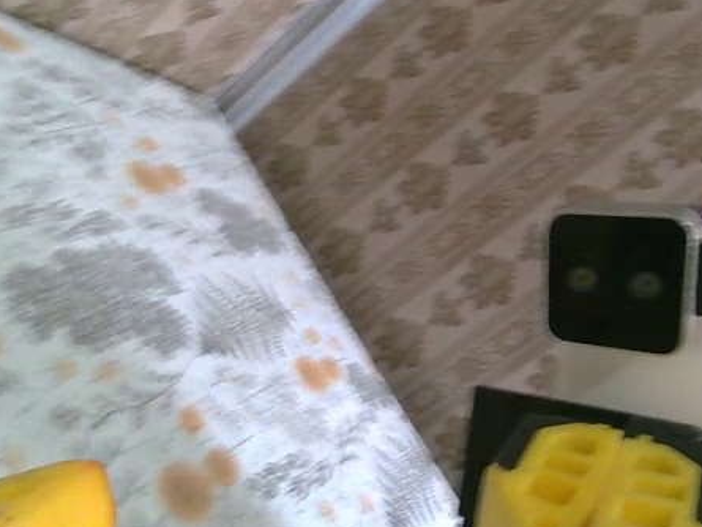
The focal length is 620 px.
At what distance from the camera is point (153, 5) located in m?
0.665

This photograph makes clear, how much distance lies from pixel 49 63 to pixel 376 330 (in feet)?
1.481

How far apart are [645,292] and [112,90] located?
1.951 feet

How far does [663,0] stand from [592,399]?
0.612 meters

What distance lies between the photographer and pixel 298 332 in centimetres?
62.8

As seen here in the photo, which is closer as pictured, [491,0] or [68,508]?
[68,508]

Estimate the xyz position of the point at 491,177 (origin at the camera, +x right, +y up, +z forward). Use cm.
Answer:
(16.8, 10.2, 71.9)

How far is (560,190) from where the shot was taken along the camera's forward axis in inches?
26.94

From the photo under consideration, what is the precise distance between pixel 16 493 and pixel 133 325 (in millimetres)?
382

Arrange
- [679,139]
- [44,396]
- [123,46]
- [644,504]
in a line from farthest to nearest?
[123,46] → [679,139] → [44,396] → [644,504]

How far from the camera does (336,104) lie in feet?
2.657

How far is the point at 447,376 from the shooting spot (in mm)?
734

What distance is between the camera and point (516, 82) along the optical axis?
2.324 feet

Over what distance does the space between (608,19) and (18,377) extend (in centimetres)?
65.8

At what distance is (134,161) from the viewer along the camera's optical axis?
586 mm

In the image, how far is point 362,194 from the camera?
0.791 meters

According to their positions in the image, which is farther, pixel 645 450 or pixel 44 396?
pixel 44 396

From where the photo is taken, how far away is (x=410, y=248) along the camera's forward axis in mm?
760

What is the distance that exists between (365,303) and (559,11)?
41.9cm

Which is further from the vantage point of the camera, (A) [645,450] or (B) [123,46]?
(B) [123,46]

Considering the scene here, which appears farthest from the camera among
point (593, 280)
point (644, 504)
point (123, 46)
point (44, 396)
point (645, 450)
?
point (123, 46)

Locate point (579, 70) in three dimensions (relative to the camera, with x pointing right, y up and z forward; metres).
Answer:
(0.261, 0.220, 0.677)

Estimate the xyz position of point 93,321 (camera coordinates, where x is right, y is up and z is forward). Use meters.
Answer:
(-0.171, -0.038, 0.425)
